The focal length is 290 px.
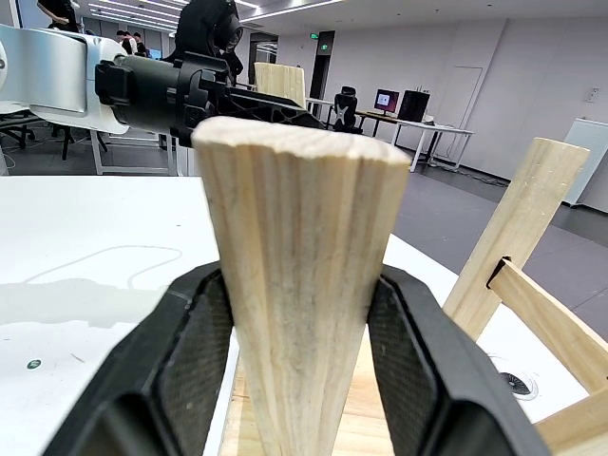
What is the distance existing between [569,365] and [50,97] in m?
0.351

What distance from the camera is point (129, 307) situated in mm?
307

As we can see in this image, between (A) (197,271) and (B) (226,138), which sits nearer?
(B) (226,138)

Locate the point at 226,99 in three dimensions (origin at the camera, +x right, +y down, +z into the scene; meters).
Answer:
(-0.049, -0.095, 0.188)

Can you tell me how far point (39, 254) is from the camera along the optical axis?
0.353 m

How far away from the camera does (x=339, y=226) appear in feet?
0.220

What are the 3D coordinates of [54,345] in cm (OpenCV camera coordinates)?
(-21.6, 8.7, 25.0)

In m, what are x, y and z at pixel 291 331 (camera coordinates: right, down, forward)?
(-0.003, 0.024, 0.082)

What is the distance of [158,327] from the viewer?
6.2 cm

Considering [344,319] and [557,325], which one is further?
[557,325]

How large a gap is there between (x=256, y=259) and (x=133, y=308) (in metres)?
0.296

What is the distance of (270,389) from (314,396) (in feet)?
0.051

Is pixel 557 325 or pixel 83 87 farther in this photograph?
pixel 83 87

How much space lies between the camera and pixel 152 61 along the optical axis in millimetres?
200

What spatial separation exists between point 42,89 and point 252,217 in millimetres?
227

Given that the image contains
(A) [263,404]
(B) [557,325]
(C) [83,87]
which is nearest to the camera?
(A) [263,404]

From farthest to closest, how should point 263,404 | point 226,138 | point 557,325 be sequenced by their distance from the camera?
point 557,325 > point 263,404 > point 226,138

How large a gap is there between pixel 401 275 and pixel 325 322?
0.025 metres

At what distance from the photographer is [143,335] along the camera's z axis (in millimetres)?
60

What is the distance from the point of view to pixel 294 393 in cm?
9.7

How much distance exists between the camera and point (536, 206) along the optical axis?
0.180 meters

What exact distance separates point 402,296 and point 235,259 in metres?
0.044

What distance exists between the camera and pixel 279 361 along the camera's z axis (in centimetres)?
8.9
